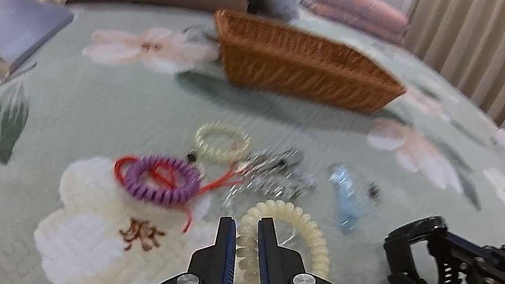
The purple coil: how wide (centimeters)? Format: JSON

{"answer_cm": 5.4}

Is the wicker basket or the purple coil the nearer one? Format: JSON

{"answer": "purple coil"}

